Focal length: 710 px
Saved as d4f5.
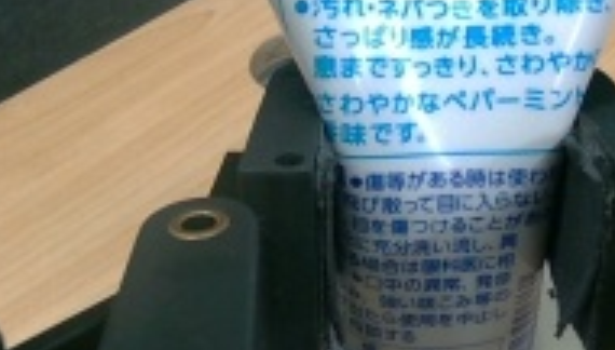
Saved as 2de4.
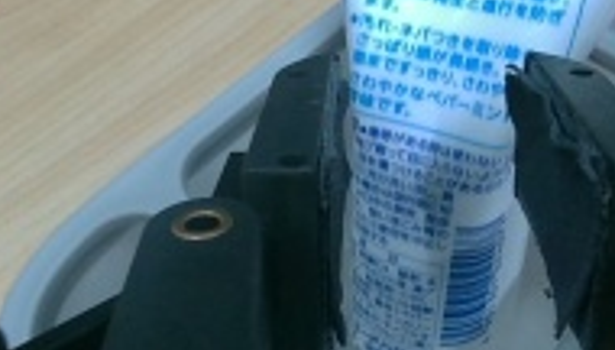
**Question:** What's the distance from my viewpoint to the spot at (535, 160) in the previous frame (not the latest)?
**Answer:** about 8.9 cm

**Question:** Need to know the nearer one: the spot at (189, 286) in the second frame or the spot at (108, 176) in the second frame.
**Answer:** the spot at (189, 286) in the second frame

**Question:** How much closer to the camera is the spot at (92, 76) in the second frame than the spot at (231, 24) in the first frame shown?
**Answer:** 8.7 cm

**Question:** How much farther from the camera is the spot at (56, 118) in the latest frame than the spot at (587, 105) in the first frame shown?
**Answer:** 19.3 cm

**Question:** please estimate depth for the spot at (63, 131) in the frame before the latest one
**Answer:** about 33.6 cm

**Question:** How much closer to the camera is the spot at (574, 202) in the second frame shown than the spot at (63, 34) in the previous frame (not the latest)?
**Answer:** 136.3 cm

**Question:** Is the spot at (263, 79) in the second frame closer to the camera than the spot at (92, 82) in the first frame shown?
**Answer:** yes

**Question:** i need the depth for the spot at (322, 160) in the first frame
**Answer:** about 8.6 cm

